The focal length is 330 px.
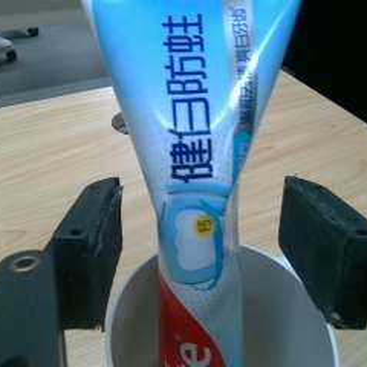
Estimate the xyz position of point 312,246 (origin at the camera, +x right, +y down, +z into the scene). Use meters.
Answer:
(0.032, 0.016, 0.085)

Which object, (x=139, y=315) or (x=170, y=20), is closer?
(x=170, y=20)

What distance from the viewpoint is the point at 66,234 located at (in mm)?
69

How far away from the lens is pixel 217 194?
3.55 inches

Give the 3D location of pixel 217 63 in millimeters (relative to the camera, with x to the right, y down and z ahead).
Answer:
(9, -33, 91)

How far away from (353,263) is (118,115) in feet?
1.09

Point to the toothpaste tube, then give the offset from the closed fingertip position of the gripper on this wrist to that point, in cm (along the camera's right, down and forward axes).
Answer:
[197,176], offset (0.0, -0.9, -2.4)

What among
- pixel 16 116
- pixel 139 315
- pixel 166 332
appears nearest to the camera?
pixel 166 332

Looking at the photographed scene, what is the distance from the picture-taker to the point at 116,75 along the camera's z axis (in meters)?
0.09

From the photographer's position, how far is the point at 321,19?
1.36 meters

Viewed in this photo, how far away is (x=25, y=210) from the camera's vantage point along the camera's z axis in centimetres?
26.2

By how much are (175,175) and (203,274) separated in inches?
1.14

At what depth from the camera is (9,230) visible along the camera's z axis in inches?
9.69

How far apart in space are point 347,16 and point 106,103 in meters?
1.22

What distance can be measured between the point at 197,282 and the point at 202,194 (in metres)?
0.03

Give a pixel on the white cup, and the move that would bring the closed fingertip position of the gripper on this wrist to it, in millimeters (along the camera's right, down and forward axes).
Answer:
(141,321), offset (-21, 48, 19)

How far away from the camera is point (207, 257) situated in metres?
0.09

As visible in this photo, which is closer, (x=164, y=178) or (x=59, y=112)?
(x=164, y=178)

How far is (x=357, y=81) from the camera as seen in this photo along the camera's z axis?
50.29 inches
